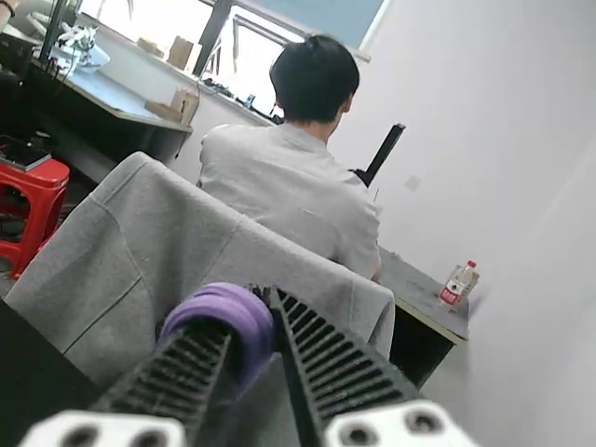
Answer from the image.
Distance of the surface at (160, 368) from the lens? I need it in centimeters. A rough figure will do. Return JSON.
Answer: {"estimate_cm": 9}
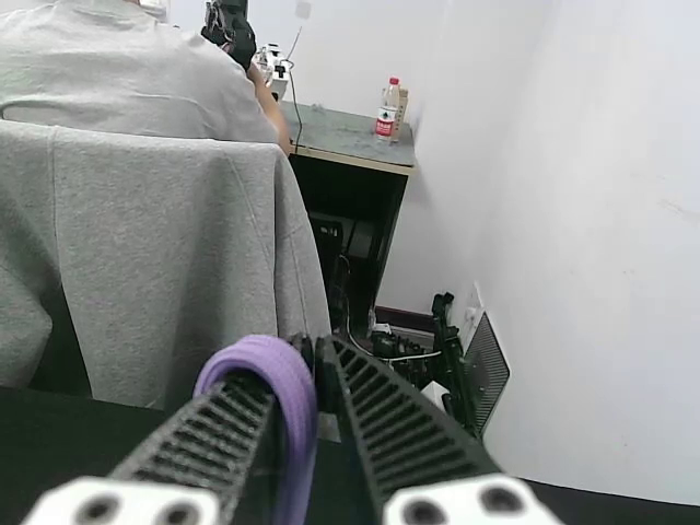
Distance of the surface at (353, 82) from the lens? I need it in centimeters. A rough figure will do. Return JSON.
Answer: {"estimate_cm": 185}
